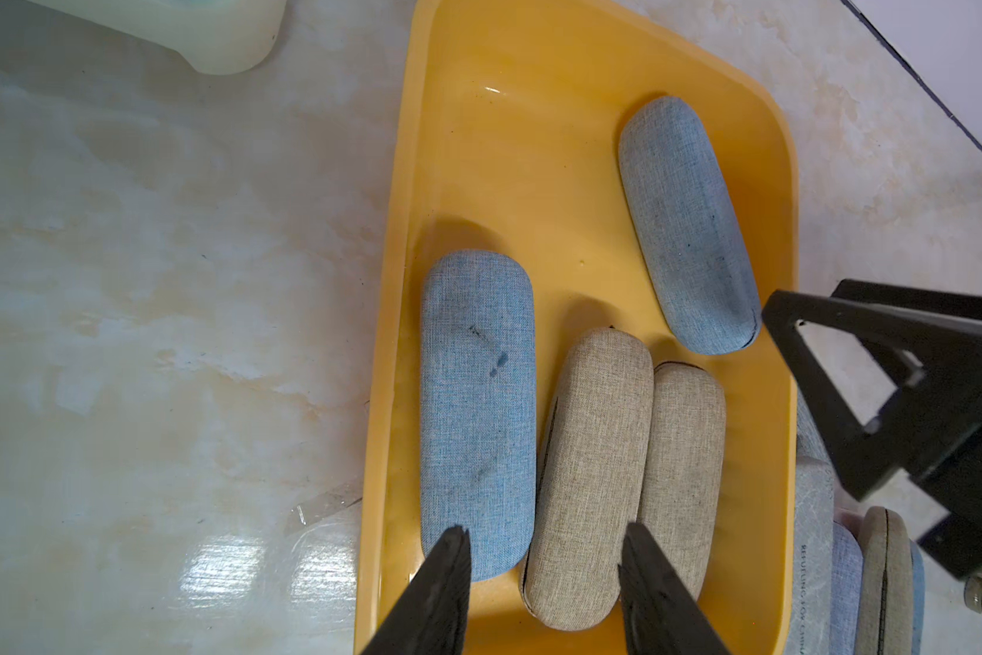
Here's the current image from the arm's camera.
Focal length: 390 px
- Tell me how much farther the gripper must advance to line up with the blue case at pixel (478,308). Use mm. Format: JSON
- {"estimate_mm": 116}
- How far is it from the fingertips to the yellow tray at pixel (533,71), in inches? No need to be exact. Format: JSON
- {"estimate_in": 9}
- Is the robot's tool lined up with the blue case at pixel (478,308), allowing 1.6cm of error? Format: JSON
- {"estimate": false}
